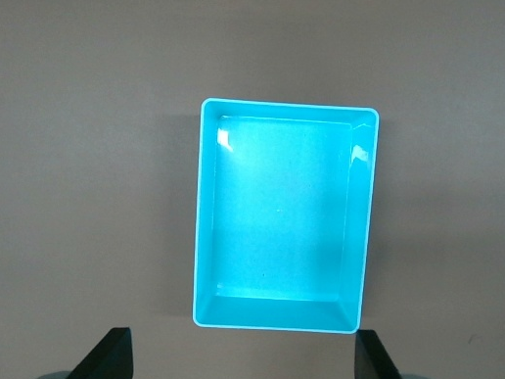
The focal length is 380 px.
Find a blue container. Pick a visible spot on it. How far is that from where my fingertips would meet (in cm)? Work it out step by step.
Where the fingertips would meet: at (243, 351), depth ≈ 16.4 cm
Blue container: at (287, 169), depth ≈ 62.1 cm
Forward = object depth − fingertip depth = 62.1 − 16.4 = 45.7 cm
Right of the fingertips ≈ 4.3 cm
Down from the fingertips ≈ -12.4 cm
Straight-line distance = √(forward² + right² + down²) = √(45.7² + 4.3² + (-12.4)²) = 47.5 cm
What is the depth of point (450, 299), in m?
0.654
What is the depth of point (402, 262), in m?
0.644
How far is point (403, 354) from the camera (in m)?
0.664
